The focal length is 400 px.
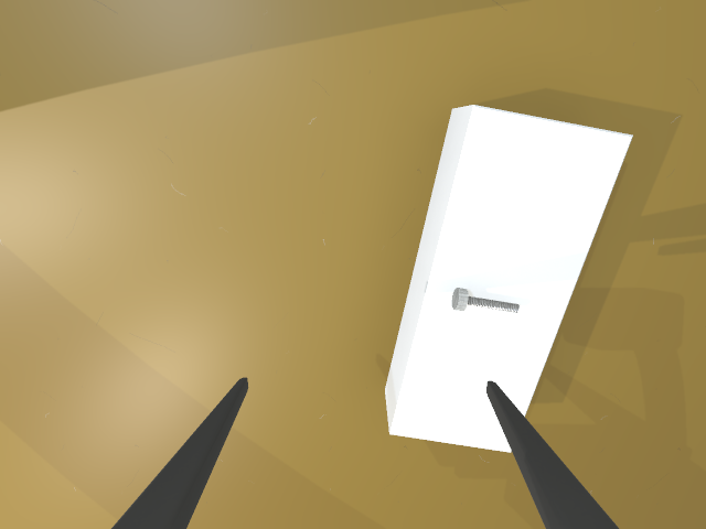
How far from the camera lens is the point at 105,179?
19.9 cm

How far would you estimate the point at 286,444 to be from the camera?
0.827 feet

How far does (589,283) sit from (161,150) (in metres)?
0.230

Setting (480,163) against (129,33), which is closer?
(480,163)

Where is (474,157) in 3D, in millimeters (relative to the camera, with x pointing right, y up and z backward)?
(48, 42, -157)

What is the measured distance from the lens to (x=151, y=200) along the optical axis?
0.203m

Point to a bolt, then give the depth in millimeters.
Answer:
(472, 301), 170 millimeters

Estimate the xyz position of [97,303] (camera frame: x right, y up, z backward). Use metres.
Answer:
(-0.141, -0.022, -0.222)

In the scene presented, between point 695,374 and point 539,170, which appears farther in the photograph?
point 695,374

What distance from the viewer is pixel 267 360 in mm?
232

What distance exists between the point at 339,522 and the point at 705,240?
10.88 inches

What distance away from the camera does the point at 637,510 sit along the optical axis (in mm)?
266

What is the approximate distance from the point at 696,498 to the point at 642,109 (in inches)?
10.03

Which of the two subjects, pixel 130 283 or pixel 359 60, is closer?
pixel 359 60

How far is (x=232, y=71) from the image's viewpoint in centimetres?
18.3

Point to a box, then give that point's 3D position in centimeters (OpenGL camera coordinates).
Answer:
(496, 248), at (6.1, 0.7, -16.9)

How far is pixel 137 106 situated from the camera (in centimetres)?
18.8

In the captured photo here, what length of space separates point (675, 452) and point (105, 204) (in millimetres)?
362

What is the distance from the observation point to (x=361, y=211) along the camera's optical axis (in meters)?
0.203
